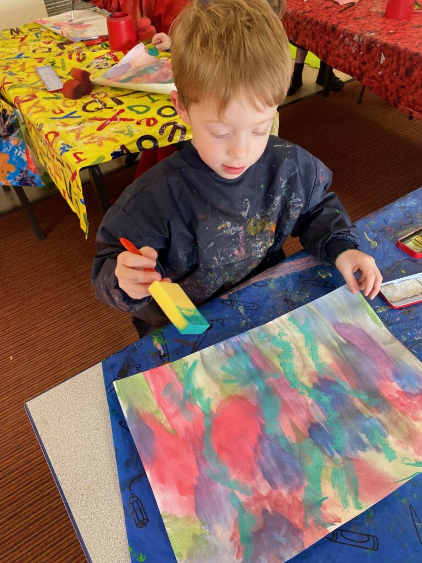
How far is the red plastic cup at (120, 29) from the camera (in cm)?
145.8
